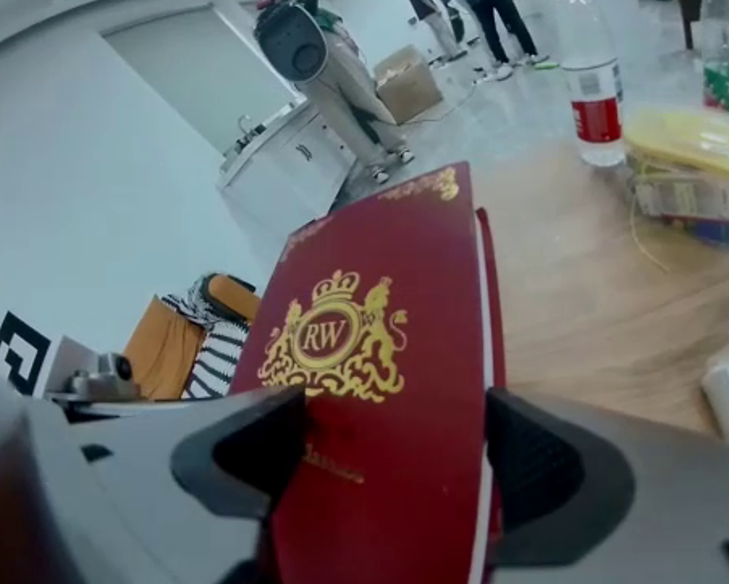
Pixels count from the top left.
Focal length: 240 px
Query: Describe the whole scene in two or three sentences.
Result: In a tilted view, two gripper jaws hold a dark red, book-like item decorated with gold over a light wooden surface. A clear bottle with a red label and a yellow item are on the right. Behind are white walls, a white cabinet, a cardboard box and several people standing on a pale, shiny floor.
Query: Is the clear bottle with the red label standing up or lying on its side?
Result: Standing upright
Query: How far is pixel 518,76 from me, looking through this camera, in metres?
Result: 1.31 m
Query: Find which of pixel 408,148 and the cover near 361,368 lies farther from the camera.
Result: Pixel 408,148
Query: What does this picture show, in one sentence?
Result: A gripper holds a dark red item with a gold crest above a wooden surface, with a white-walled room and people's legs in the background.
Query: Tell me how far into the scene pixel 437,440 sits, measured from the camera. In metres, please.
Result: 0.07 m
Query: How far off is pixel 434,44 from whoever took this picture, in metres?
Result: 3.12 m
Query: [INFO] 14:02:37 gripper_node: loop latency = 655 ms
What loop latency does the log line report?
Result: 655 ms
